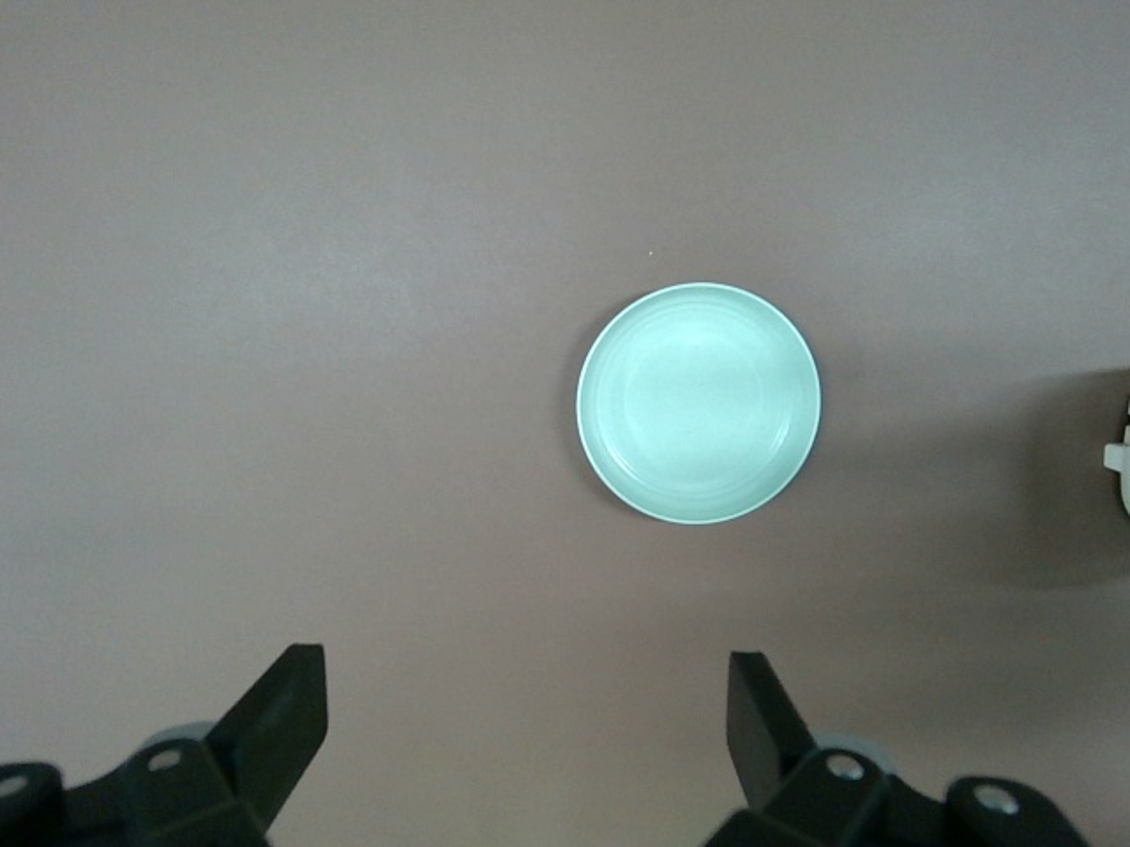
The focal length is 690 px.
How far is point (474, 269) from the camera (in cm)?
53.2
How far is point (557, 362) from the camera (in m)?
0.543
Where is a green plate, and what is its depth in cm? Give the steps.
Pixel: (700, 383)
Endpoints: (578, 403), (820, 403)
Span in the image = 820 - 578 = 242 px
Physical span ≈ 18.4 cm
Distance = focal length · physical span / span in the image = 690 · 18.4 / 242 = 52.5 cm
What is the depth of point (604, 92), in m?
0.509
